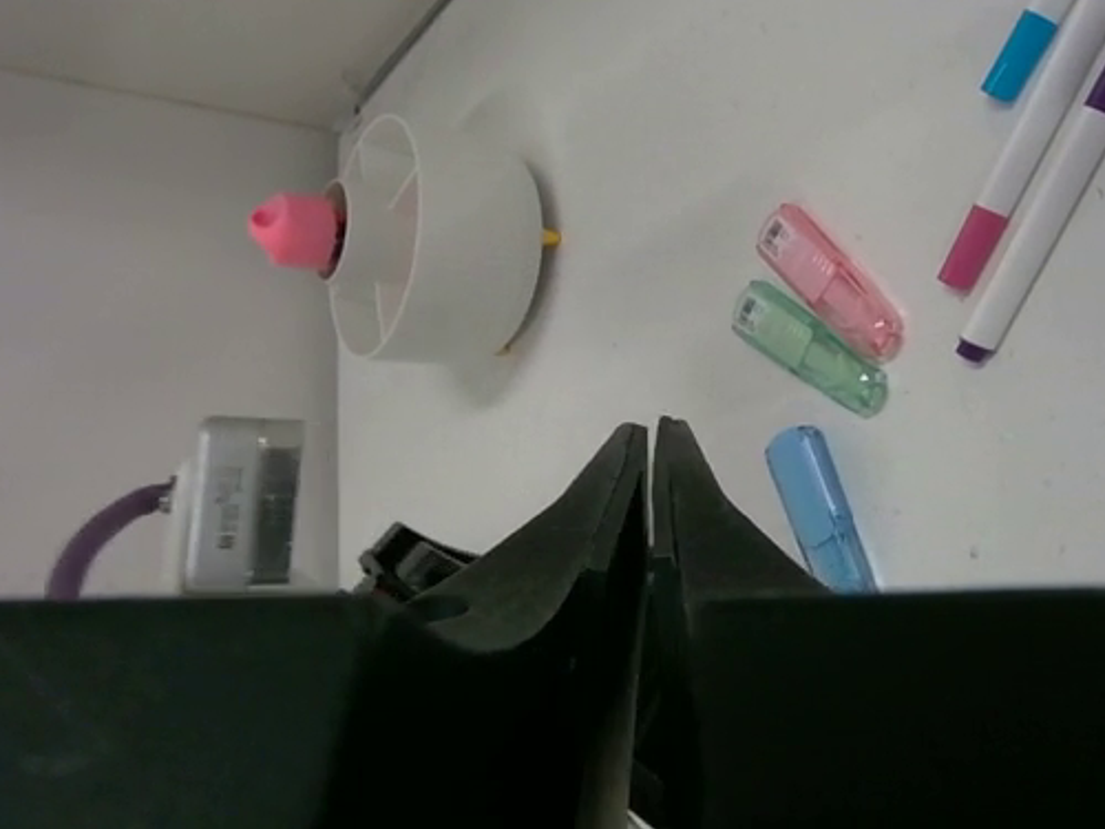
Question: Roughly how far is the pink cap at pixel (295, 231) from the blue cap at pixel (1030, 34) in the actual scene? Spell it out.
Answer: Three hundred eighty-four millimetres

Question: The blue cap at pixel (1030, 34) — depth? Spell it out.
Answer: Two hundred ninety-eight millimetres

Question: how wide would u say the pink cap at pixel (295, 231) is
Spell it out.
Answer: Forty-eight millimetres

Question: How far away from the viewer does the pink cap at pixel (295, 231) sit? Spell it out.
Answer: Four hundred eighty-one millimetres

